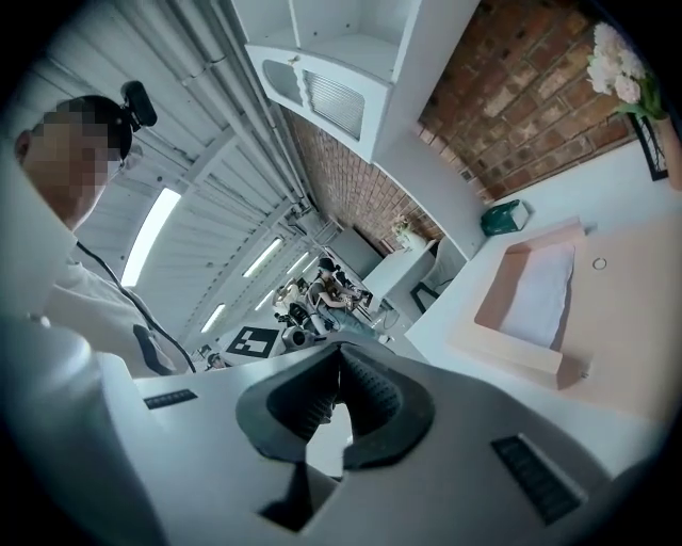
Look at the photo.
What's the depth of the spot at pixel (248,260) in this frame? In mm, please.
3476 millimeters.

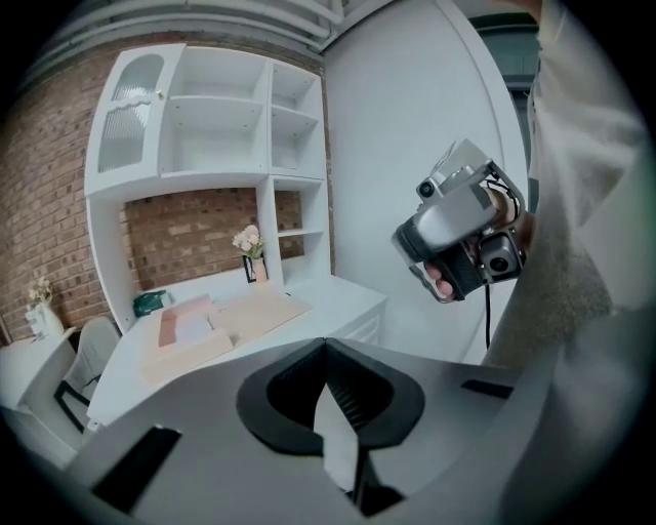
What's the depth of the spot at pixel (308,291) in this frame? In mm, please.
669 millimeters.

